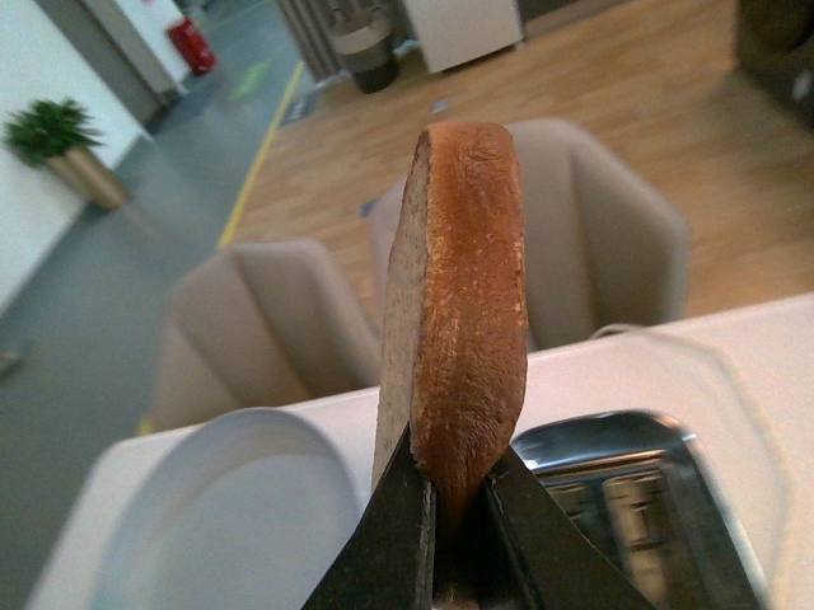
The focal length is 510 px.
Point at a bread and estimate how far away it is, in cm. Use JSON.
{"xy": [455, 320], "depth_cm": 8.1}
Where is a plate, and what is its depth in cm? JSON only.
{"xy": [244, 515], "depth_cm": 32.6}
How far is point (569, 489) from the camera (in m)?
0.38
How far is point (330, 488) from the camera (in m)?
0.30
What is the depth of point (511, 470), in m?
0.08
